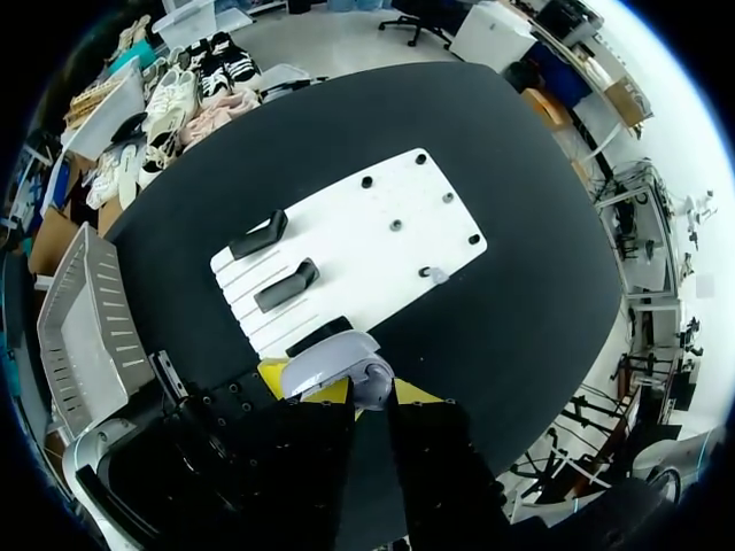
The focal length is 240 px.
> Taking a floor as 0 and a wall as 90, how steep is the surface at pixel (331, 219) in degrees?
0
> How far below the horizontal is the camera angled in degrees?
80
